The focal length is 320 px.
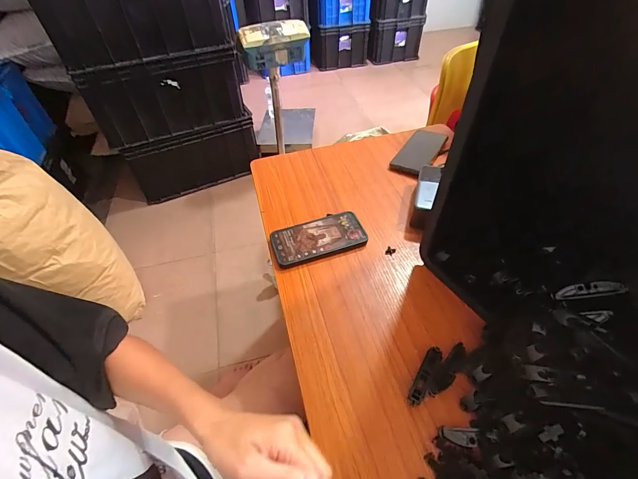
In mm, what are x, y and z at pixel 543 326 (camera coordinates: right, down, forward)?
(278, 108, 397)

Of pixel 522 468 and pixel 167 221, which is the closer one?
pixel 522 468

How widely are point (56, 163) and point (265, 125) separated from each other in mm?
1140

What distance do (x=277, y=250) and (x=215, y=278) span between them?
83.4 centimetres

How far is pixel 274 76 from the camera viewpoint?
53.39 inches

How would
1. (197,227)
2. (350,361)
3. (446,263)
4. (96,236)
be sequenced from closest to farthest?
1. (350,361)
2. (446,263)
3. (96,236)
4. (197,227)

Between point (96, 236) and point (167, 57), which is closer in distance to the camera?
point (96, 236)

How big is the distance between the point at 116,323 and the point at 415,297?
1.308 feet

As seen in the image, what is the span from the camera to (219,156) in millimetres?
1654

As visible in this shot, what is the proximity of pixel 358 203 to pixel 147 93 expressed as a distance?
1148mm

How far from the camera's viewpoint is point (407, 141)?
0.779 m

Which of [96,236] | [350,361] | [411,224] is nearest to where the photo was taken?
[350,361]

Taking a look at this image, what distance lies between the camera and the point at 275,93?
1.478 meters

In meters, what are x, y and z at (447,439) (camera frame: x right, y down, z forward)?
(0.143, 0.223, 0.356)

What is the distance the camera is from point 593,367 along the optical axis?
1.166 feet

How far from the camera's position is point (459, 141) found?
1.241 ft

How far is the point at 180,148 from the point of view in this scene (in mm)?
1600

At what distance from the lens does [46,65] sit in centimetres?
146.2

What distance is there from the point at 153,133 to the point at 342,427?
1.443m

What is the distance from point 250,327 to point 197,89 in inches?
40.84

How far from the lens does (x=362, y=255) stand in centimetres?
54.8

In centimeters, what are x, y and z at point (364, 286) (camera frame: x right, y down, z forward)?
(7.2, 7.4, 50.5)

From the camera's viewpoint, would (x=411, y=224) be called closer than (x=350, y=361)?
No
